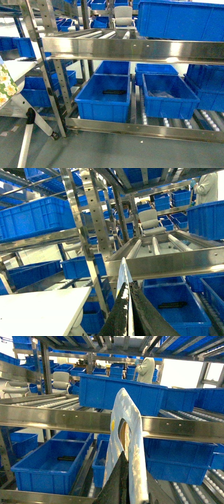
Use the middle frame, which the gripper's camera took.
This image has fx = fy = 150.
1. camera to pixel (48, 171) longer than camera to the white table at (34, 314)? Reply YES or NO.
YES
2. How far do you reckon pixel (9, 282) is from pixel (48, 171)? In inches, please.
Approximately 30.1 in.
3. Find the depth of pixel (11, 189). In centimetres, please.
I'd say 108.2 cm.
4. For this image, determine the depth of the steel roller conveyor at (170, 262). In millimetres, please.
589 mm.
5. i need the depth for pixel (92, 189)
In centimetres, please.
Roughly 67.2 cm from the viewpoint.
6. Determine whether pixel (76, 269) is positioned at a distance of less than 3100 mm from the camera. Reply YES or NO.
YES
